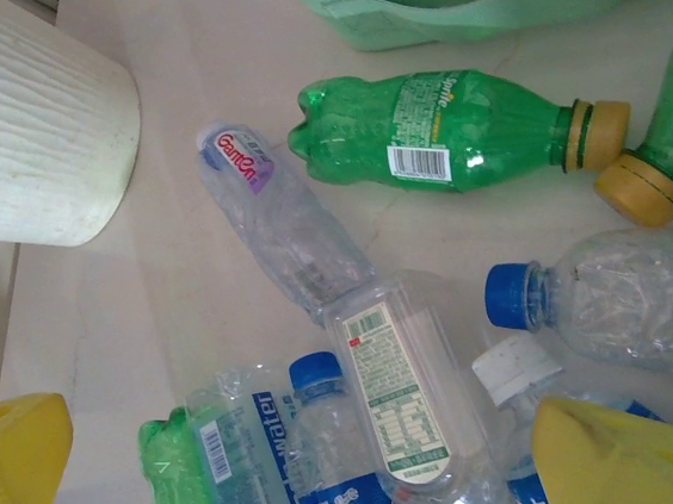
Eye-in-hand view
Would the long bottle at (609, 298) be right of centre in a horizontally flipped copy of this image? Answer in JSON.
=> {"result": "no"}
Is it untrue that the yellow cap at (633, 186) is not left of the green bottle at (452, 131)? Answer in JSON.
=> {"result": "no"}
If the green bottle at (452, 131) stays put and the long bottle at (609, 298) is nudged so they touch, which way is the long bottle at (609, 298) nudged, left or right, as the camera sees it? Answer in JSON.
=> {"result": "left"}
